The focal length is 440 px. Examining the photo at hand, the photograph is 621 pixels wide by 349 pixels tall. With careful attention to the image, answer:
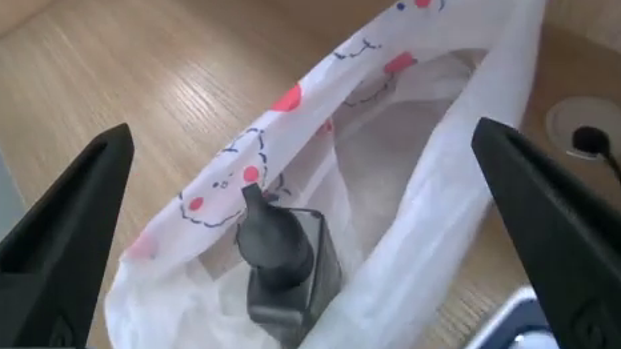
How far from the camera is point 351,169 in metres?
0.355

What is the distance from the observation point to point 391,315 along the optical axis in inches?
9.80

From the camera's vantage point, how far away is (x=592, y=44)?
0.403 m

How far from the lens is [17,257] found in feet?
0.243

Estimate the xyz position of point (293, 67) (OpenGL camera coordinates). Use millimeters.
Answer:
(-18, 109, -435)

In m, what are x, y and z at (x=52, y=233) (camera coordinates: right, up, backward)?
(-0.051, -0.012, -0.081)

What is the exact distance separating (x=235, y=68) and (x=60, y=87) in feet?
0.704

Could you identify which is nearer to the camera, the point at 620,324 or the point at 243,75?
the point at 620,324

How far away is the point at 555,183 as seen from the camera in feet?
0.324

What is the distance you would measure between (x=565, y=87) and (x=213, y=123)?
31.9cm

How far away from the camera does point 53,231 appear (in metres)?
0.081

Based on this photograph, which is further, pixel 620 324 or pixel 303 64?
pixel 303 64

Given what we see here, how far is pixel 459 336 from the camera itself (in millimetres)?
303

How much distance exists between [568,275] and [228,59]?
416 millimetres

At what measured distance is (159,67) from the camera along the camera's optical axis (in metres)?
0.465

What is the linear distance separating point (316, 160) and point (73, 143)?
10.38 inches

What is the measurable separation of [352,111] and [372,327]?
189 mm

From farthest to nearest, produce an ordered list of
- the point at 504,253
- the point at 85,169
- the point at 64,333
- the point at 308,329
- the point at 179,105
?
the point at 179,105
the point at 504,253
the point at 308,329
the point at 85,169
the point at 64,333

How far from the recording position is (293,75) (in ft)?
1.410

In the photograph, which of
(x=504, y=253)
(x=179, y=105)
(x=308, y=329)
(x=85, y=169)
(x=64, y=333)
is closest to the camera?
(x=64, y=333)

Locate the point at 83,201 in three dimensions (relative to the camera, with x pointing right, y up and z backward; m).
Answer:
(-0.048, -0.006, -0.087)

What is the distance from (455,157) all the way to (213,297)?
0.621 feet

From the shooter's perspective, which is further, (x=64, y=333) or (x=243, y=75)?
(x=243, y=75)
